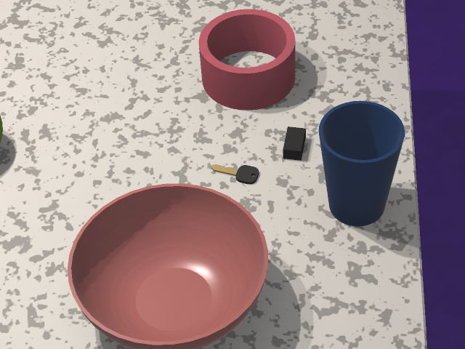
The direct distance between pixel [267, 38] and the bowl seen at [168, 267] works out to 281mm.
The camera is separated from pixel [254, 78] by 1003mm.
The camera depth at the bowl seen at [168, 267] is 909mm.
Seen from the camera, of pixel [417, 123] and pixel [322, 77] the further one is pixel [417, 123].
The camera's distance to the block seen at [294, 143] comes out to 984mm.
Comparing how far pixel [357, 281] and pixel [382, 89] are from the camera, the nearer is pixel [357, 281].
